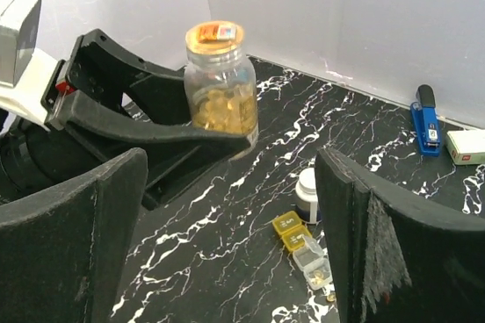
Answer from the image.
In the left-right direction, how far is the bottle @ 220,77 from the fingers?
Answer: Left by 1 cm
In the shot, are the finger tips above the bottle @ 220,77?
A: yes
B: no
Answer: B
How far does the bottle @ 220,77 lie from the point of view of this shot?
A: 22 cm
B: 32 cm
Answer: A
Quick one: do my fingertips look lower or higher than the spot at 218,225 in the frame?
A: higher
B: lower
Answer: A
